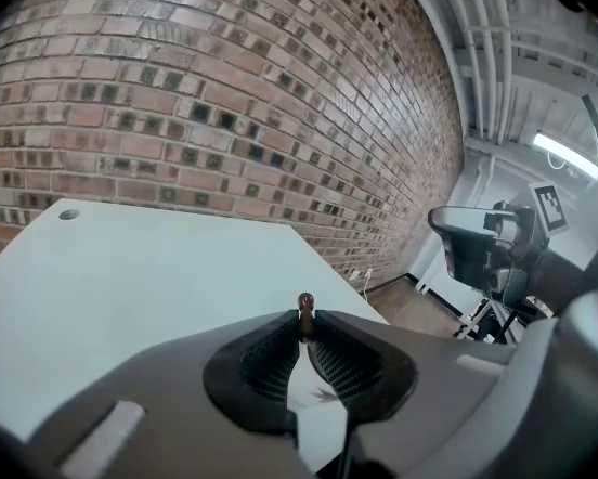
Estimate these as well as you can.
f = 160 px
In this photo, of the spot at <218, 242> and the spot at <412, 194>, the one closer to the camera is the spot at <218, 242>.
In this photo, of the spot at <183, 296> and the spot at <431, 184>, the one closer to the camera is the spot at <183, 296>.
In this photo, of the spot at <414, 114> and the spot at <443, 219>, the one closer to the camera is the spot at <443, 219>.
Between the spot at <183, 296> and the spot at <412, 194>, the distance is 1.563 m.
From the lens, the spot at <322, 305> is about 0.336 m away.
